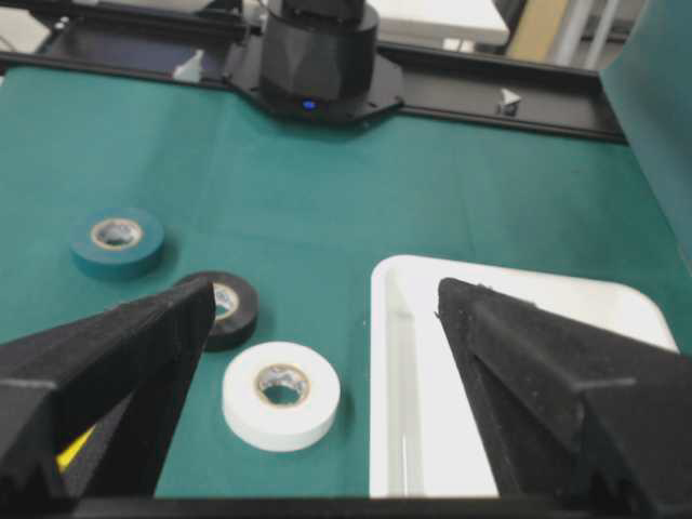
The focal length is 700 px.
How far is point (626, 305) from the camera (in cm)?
55.0
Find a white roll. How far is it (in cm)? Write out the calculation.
Location: (244, 399)
Endpoints: (222, 396), (340, 396)
Span in pixels = 340 - 222 = 118 px
Real span ~ 7.6 cm
Depth = focal length * real span / span in pixels = 700 * 7.6 / 118 = 45.1 cm
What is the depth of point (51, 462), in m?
0.085
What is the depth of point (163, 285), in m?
0.534
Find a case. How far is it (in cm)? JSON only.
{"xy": [381, 324], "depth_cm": 47.9}
